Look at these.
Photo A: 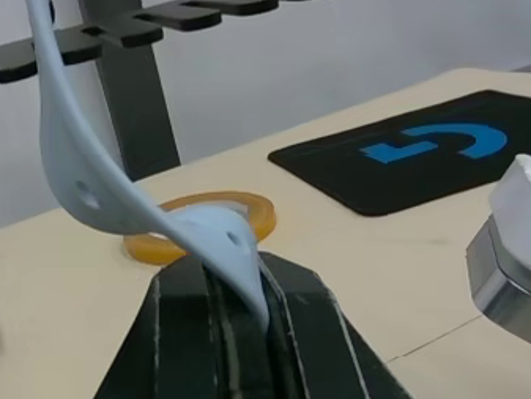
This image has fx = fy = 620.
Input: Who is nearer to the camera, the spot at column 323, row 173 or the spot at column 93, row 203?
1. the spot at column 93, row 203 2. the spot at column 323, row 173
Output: 1. the spot at column 93, row 203
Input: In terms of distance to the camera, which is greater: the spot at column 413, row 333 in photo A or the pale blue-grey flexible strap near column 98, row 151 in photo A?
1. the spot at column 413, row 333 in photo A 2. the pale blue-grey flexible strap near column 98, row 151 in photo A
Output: 1. the spot at column 413, row 333 in photo A
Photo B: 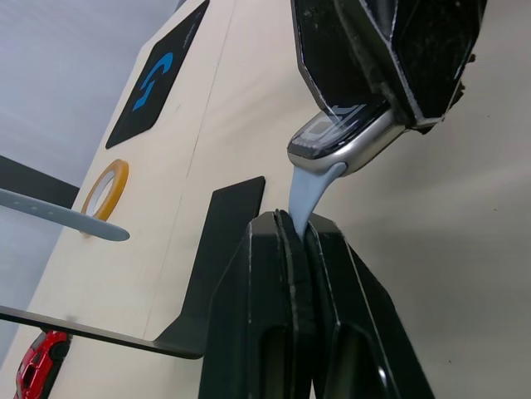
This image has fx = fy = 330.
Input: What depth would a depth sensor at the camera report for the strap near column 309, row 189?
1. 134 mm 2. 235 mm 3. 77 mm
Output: 3. 77 mm
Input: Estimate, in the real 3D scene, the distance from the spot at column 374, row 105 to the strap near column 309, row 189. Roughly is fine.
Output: 23 mm
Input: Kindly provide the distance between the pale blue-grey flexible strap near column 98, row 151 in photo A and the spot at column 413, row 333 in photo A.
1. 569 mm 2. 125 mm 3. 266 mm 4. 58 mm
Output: 3. 266 mm
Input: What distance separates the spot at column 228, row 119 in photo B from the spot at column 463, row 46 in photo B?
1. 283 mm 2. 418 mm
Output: 1. 283 mm
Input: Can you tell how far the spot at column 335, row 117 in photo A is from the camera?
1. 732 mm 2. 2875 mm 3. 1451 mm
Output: 1. 732 mm
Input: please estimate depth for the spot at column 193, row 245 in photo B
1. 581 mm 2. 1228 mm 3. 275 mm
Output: 3. 275 mm
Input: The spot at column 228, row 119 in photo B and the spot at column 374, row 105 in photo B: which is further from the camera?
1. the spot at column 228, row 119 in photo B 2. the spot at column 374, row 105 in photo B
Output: 1. the spot at column 228, row 119 in photo B
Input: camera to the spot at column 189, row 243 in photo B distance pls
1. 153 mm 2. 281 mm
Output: 2. 281 mm
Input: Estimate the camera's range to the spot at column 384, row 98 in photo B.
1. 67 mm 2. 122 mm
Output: 1. 67 mm
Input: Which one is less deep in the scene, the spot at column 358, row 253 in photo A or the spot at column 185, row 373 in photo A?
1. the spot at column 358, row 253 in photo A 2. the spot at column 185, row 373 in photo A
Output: 2. the spot at column 185, row 373 in photo A
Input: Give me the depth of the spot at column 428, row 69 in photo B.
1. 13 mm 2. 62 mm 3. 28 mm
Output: 2. 62 mm
